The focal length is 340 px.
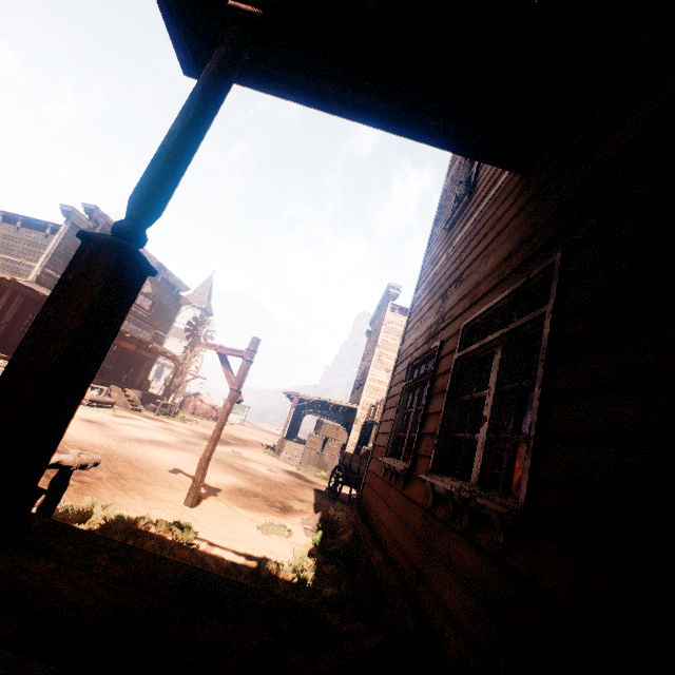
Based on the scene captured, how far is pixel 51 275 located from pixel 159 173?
60.7ft

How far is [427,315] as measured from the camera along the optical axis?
5.19 meters

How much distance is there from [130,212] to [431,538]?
311 centimetres

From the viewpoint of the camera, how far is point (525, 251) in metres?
2.53

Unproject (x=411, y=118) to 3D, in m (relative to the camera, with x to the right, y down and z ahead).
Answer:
(0.64, -1.89, 2.92)

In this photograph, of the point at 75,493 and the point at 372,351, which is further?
the point at 372,351

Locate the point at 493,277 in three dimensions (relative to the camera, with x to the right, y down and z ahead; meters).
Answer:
(1.39, -0.53, 3.01)

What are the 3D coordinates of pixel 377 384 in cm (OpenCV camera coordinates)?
(244, 289, 2080)

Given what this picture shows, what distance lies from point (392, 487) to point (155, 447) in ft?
30.2

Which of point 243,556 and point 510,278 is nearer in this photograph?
point 510,278

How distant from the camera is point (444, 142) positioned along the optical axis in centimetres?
298

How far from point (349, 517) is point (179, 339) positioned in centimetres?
4361

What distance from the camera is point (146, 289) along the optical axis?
2170cm

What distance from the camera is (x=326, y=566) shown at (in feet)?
17.6

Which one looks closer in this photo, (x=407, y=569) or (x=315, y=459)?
(x=407, y=569)

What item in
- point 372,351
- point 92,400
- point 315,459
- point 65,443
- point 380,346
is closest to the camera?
point 65,443

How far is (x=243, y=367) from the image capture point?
6.88 meters

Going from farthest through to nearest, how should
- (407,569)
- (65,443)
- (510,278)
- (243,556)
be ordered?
(65,443) → (243,556) → (407,569) → (510,278)

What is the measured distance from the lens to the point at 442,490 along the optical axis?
8.19 feet

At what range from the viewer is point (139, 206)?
7.14ft

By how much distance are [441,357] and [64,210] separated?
19510 mm

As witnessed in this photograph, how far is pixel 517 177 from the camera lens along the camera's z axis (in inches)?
126

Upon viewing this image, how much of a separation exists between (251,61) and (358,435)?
744 inches
